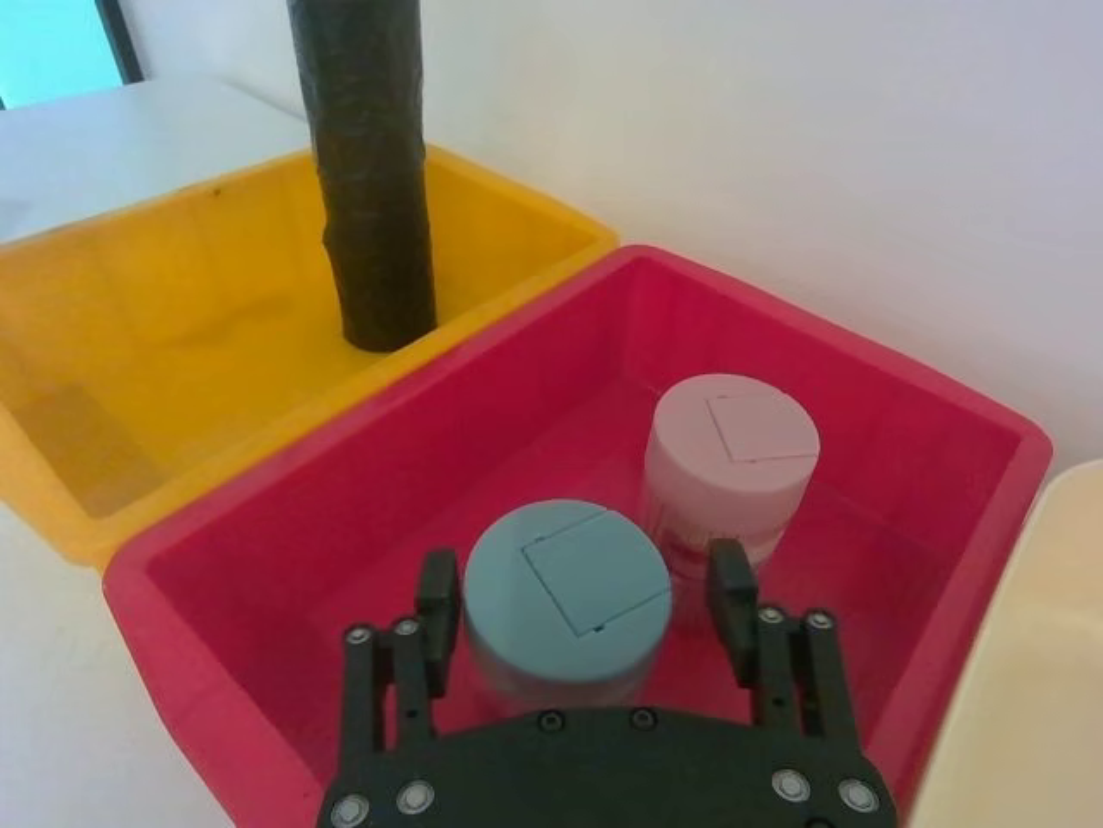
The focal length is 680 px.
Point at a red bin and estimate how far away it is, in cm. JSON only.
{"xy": [931, 520], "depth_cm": 25.1}
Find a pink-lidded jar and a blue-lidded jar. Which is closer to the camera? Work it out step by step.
Pink-lidded jar: pixel (728, 454), depth ≈ 19.0 cm
Blue-lidded jar: pixel (567, 595), depth ≈ 15.3 cm
Compare the depths: 15.3 < 19.0
Closer to the camera: blue-lidded jar
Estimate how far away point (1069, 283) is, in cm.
25.2
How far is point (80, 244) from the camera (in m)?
0.283
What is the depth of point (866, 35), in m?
0.254
